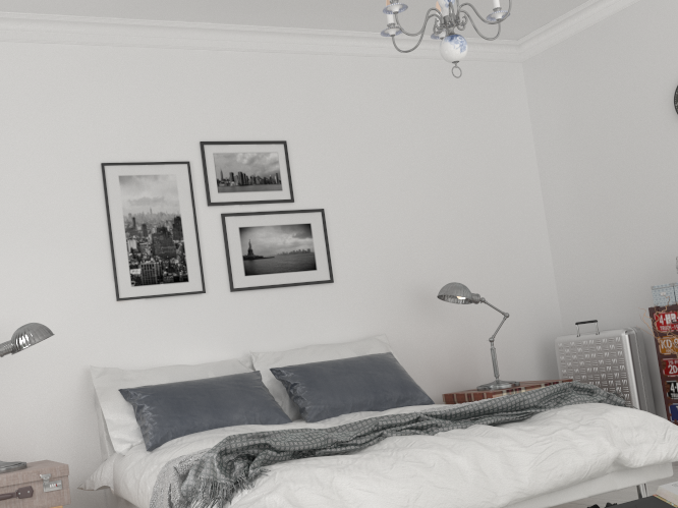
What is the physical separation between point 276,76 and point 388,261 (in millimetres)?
1418

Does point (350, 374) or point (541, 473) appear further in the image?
point (350, 374)

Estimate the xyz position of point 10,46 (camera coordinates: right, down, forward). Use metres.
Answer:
(-1.86, -1.18, 5.07)

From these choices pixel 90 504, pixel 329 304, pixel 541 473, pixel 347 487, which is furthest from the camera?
pixel 329 304

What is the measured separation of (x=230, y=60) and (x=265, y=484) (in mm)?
3357

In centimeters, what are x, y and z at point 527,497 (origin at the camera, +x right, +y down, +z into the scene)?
(70, 91, 338)

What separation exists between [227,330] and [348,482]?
244cm

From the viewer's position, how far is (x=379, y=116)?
623cm

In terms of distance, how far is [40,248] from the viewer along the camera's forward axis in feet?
16.3

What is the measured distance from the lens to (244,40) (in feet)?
19.0

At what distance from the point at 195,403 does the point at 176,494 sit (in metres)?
1.12

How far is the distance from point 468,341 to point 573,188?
1345 mm

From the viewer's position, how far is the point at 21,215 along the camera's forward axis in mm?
4949

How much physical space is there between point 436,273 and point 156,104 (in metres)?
2.21

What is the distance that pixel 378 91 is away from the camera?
6.26 metres

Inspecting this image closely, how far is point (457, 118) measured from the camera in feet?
21.5

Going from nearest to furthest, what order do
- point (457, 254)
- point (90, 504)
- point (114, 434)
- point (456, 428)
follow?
point (456, 428), point (114, 434), point (90, 504), point (457, 254)

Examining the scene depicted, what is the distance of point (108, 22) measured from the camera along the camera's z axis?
530cm

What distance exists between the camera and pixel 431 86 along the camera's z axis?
6.49 meters

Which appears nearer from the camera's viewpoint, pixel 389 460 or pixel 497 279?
pixel 389 460

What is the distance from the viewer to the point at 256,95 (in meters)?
5.79

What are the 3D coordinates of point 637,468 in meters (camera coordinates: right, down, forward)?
(1.24, 0.89, 3.79)

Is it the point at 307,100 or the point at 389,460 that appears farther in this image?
the point at 307,100
